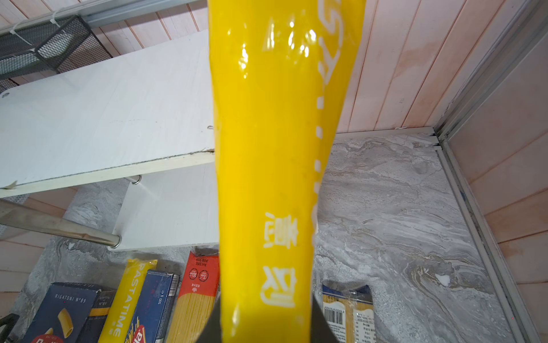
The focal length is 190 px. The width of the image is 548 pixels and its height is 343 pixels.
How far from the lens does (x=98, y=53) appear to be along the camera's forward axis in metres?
0.380

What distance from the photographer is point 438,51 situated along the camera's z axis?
0.372 metres

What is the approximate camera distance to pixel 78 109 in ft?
0.773

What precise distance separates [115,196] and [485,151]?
0.984 m

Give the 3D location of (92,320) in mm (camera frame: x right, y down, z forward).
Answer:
(-353, 301, 402)

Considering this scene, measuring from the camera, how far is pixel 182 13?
0.368 meters

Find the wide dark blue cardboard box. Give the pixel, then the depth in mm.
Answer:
[62,311], 408 mm

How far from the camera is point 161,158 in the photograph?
0.524 ft

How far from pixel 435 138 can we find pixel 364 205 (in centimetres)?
26.3

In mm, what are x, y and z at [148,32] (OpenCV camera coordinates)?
(-236, -268, 402)

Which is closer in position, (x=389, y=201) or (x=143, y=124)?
(x=143, y=124)

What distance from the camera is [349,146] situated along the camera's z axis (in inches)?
20.45

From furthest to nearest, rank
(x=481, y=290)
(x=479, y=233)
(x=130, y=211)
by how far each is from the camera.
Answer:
(x=130, y=211)
(x=479, y=233)
(x=481, y=290)

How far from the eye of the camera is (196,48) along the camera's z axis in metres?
0.241

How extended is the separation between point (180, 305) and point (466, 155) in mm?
711

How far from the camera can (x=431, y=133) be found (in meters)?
0.499

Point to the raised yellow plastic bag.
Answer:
(267, 149)

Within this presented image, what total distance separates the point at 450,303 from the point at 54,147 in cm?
61.7

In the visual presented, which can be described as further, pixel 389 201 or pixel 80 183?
pixel 389 201
